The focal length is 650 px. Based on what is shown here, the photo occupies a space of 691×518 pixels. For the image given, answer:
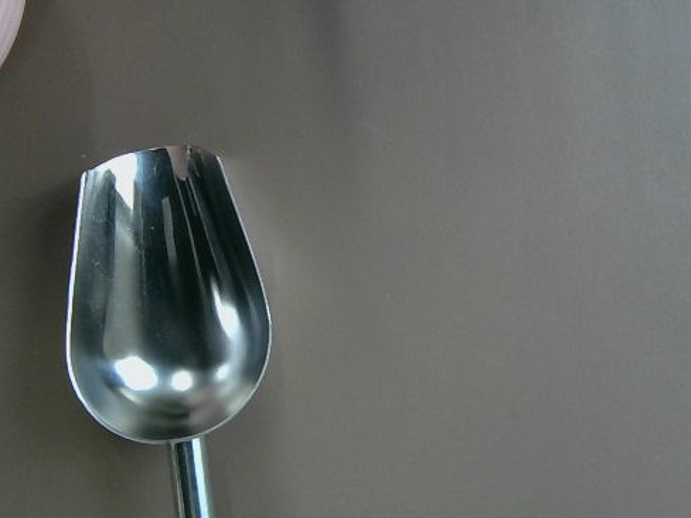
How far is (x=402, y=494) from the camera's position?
1.167ft

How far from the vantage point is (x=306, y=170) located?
1.141 feet

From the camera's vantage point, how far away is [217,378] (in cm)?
32.2

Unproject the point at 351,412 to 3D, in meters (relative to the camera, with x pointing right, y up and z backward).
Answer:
(0.003, -0.083, -0.354)

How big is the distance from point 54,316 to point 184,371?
8.4 centimetres

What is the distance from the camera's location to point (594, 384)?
353 millimetres

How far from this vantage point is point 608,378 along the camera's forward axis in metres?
0.353

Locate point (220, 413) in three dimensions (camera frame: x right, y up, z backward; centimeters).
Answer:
(-6.0, -7.4, -31.5)

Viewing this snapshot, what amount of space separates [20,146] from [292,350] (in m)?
0.178

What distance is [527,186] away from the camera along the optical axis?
349 mm

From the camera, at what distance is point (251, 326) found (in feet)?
1.048

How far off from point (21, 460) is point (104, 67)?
213mm

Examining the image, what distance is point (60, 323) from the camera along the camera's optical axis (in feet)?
1.152

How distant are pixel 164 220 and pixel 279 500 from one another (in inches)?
6.35

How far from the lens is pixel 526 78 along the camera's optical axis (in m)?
0.346

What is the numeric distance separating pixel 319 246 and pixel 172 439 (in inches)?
4.71

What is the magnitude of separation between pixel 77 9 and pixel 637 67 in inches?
11.75

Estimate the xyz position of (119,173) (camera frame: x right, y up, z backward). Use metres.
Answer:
(-0.114, 0.043, -0.332)
